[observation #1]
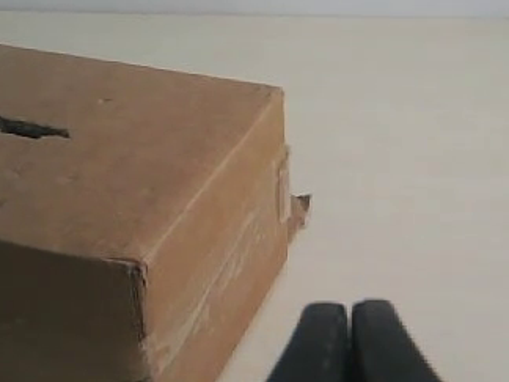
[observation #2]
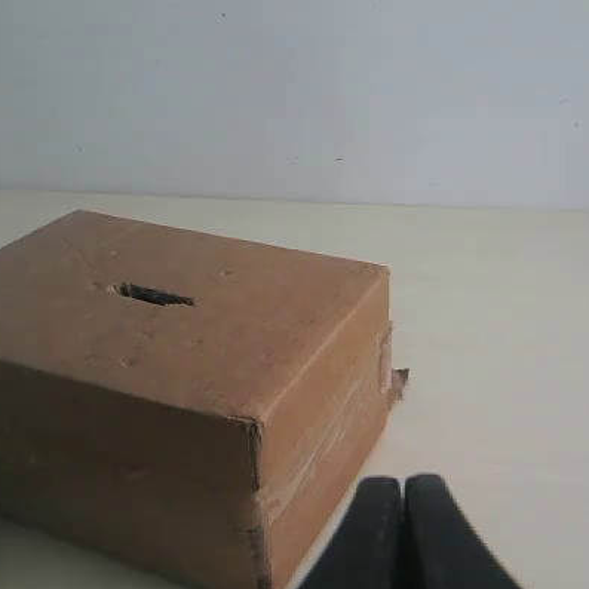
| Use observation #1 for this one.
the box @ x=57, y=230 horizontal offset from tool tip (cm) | left 9.5 |
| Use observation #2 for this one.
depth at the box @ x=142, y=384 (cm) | 27.5 |
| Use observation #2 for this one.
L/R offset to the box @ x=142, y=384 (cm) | left 9.3 |
